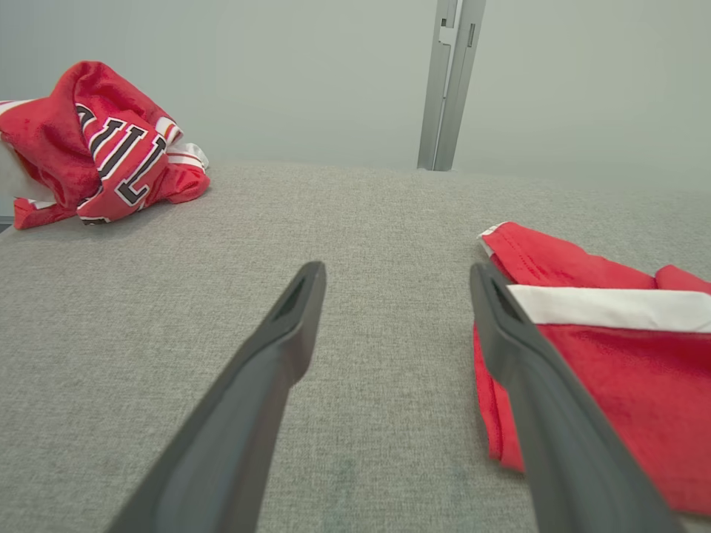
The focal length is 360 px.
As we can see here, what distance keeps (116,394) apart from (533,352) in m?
0.199

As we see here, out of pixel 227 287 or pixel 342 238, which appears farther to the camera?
pixel 342 238

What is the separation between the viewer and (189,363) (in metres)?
0.200

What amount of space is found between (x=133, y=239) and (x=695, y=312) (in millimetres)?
354

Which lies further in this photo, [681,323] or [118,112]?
[118,112]

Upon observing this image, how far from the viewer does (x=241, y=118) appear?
0.686 m

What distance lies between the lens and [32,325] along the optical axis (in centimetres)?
22.3

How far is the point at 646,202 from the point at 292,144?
58.9 centimetres

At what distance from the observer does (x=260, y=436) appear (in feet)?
0.221

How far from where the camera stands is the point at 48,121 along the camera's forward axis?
24.8cm

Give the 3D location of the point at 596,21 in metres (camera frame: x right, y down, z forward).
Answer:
(0.405, -0.413, 0.544)

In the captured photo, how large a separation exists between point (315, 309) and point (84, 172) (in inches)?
10.75

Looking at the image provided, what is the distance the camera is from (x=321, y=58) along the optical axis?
61.4 cm

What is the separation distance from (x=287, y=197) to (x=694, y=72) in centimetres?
77.8

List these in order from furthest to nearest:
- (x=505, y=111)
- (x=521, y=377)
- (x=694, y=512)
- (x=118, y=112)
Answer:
(x=505, y=111), (x=118, y=112), (x=694, y=512), (x=521, y=377)

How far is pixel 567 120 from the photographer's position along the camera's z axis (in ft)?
2.120

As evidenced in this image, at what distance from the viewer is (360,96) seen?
64.9 centimetres

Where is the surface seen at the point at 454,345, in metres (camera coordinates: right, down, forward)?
(0.058, 0.046, 0.207)

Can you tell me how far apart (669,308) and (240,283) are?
9.37 inches

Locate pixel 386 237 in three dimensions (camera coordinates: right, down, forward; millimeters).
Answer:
(26, -23, 289)

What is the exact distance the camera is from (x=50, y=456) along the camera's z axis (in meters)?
0.166

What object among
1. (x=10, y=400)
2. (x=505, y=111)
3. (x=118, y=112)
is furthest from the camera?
(x=505, y=111)

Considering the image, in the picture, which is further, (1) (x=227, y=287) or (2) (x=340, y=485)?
(1) (x=227, y=287)
